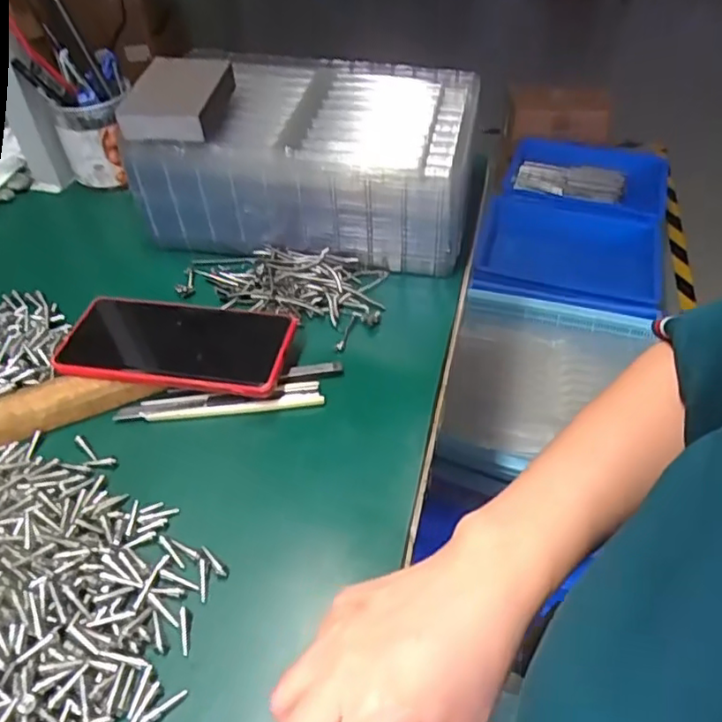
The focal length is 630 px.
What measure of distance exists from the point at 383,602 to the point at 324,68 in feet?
1.488

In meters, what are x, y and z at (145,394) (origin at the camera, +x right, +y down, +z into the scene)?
(-0.151, 0.024, 0.439)

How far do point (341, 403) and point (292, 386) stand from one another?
0.121 feet

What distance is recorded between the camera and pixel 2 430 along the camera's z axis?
41.1cm

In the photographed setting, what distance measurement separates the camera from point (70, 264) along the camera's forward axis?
67.1cm

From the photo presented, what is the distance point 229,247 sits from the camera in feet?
1.781

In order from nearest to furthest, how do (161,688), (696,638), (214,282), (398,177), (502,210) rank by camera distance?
(696,638), (161,688), (398,177), (214,282), (502,210)

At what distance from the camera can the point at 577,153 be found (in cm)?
164.7

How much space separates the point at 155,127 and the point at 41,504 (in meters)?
0.283

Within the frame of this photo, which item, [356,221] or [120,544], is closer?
[120,544]

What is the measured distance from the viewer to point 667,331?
0.358m

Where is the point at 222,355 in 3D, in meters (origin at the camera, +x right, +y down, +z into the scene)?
(-0.201, -0.008, 0.914)

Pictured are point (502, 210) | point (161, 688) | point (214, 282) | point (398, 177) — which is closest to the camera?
point (161, 688)

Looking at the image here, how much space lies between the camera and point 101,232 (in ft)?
2.120

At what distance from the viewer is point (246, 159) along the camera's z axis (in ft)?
1.561

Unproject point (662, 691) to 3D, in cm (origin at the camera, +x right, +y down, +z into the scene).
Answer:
(8.6, 9.5, 18.0)

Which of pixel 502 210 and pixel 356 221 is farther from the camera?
pixel 502 210

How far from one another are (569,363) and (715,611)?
2.161 ft

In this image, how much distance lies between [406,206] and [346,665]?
0.336m

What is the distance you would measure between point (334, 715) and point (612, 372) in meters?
0.644

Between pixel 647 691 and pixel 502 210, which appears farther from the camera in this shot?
pixel 502 210

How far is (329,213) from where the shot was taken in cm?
49.6

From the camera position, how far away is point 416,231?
49.7cm
